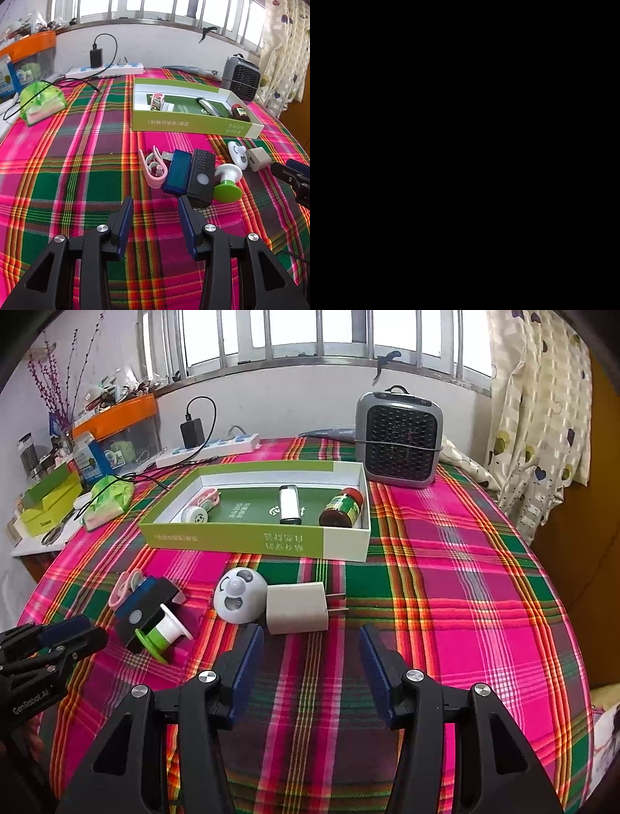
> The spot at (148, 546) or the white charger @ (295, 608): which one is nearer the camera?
The white charger @ (295, 608).
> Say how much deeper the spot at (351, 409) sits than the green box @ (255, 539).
~34.1 centimeters.
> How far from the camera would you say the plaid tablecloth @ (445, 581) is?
~18.2 centimeters.
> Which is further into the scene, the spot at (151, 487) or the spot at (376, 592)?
The spot at (151, 487).
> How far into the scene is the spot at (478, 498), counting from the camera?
~29.5 centimeters.
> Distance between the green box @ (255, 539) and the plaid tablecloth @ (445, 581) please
~16.9 centimeters.
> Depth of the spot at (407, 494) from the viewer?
~28.8 centimeters.
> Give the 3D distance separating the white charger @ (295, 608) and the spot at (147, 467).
~60.8 centimeters.
